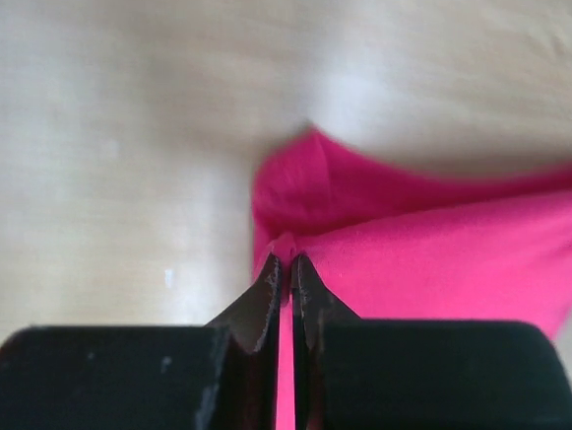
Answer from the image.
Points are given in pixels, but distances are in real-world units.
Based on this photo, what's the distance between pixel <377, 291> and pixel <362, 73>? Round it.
10 centimetres
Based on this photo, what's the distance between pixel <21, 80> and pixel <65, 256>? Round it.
8 centimetres
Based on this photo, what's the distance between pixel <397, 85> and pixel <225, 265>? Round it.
12 centimetres
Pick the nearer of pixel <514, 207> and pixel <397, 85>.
Pixel <397, 85>
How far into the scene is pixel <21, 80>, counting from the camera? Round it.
13 centimetres
